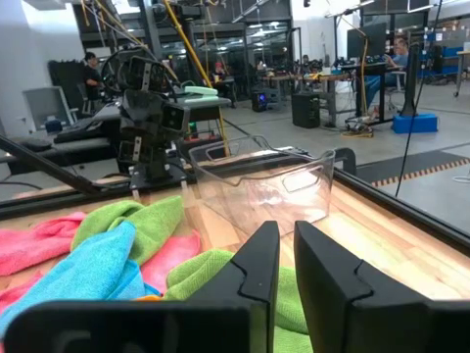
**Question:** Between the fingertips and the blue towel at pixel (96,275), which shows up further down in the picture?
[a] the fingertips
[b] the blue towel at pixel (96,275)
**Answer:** [b] the blue towel at pixel (96,275)

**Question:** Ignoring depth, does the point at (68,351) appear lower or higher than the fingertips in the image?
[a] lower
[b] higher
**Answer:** [a] lower

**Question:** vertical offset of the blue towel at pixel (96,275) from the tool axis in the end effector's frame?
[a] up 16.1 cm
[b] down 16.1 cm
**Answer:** [b] down 16.1 cm

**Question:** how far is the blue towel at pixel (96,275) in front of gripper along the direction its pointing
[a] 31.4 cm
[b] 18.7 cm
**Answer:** [b] 18.7 cm

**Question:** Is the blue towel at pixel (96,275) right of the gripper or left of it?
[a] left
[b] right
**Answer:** [a] left

